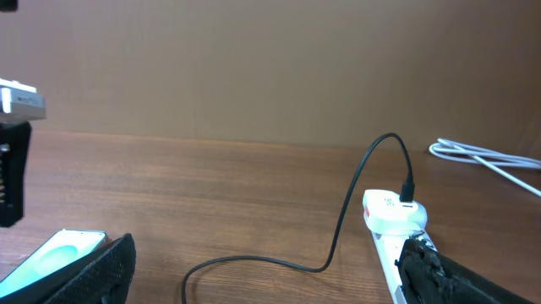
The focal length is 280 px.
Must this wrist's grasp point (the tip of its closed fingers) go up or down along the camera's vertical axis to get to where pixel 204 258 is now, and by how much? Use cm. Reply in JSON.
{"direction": "down", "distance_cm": 9.4}

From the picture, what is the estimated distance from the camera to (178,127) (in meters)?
0.652

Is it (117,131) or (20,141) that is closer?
(20,141)

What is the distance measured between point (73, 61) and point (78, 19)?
0.307ft

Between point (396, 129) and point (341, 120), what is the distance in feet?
0.400

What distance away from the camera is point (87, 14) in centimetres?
55.9

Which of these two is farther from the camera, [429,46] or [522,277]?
[429,46]

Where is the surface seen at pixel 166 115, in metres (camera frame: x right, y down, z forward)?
(-0.238, -0.084, 0.642)

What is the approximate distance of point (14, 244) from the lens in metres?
0.341

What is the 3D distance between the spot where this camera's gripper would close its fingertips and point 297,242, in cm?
27.7

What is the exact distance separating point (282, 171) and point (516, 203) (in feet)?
1.284

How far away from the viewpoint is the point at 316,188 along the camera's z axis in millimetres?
472

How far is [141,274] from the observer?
0.305m

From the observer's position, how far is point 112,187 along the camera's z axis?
0.463m

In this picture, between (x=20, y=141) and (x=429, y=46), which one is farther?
(x=429, y=46)

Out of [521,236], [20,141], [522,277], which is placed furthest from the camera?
[521,236]

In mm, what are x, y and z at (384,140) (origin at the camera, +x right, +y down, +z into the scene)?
(264, -24, 620)

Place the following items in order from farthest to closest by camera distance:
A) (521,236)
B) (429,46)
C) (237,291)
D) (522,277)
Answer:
(429,46) > (521,236) > (522,277) > (237,291)

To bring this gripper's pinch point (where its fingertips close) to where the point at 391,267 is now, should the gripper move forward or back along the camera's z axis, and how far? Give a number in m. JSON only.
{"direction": "forward", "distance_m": 0.202}

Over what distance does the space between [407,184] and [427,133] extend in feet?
1.107

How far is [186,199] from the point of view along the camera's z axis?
43.5 centimetres

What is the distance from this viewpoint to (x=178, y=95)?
24.28 inches

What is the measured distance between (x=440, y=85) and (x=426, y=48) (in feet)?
0.277

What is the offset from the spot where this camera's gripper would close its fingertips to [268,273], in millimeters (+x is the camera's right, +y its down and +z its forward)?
(1, 104, 217)

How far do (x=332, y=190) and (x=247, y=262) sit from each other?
8.25 inches

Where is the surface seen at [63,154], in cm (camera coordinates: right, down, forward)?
(-42.6, 0.8, 56.7)

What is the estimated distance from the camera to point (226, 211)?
410 millimetres
